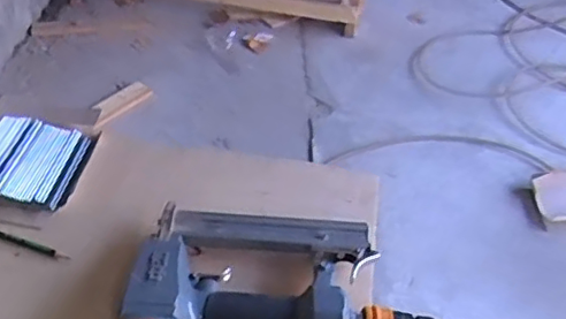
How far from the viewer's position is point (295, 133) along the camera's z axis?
68.18 inches

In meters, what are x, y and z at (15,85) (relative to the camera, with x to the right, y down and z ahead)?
(-0.710, -0.195, 1.755)

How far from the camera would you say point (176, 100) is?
5.794 ft

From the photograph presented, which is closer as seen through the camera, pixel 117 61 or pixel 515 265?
pixel 515 265

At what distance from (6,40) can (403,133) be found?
1.072 meters

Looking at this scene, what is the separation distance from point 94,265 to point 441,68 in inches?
53.66

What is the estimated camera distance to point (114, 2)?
6.570 ft

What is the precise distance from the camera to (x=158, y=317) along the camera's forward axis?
0.554 m

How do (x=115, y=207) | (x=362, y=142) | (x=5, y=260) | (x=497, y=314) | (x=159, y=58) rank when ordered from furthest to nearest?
1. (x=159, y=58)
2. (x=362, y=142)
3. (x=497, y=314)
4. (x=115, y=207)
5. (x=5, y=260)

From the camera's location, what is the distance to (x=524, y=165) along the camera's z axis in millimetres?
1633

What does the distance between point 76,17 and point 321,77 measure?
72.9cm

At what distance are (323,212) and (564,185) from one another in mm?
974

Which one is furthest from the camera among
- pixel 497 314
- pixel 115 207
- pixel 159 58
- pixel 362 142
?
pixel 159 58

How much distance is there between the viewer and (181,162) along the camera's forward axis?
2.508 ft

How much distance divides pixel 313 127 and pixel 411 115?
9.62 inches

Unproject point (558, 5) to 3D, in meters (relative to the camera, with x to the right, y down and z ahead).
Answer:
(0.814, -0.457, 2.062)

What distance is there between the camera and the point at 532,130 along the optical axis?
172.5cm

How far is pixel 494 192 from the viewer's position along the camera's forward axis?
5.073ft

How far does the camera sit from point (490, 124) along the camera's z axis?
5.621 ft

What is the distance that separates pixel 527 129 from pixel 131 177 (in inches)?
49.36

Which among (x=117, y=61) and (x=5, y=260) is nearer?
(x=5, y=260)

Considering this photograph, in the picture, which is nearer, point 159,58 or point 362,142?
point 362,142

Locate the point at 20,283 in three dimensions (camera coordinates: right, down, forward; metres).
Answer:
(-0.249, 0.118, 0.627)
